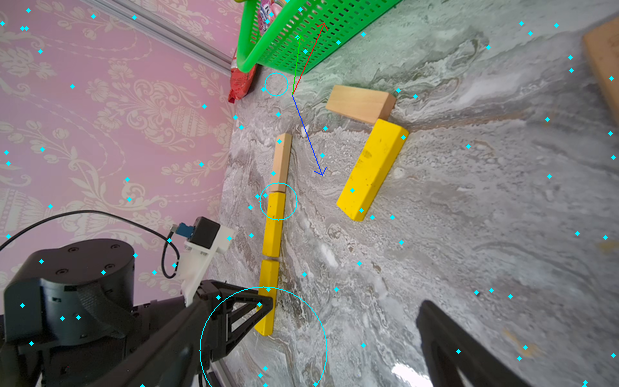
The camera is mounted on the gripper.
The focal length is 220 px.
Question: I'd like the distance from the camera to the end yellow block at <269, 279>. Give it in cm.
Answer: about 31.6 cm

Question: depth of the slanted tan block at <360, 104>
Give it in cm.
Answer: about 22.8 cm

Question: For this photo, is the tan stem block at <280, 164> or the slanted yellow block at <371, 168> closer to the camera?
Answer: the slanted yellow block

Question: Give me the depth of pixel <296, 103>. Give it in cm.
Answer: about 36.7 cm

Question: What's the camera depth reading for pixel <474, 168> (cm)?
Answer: about 15.2 cm

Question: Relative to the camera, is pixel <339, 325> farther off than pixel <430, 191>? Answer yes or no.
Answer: yes

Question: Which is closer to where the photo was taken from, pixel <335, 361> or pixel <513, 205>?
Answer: pixel <513, 205>

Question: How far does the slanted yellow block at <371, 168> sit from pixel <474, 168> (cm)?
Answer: about 7.7 cm

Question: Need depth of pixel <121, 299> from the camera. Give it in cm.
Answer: about 19.1 cm

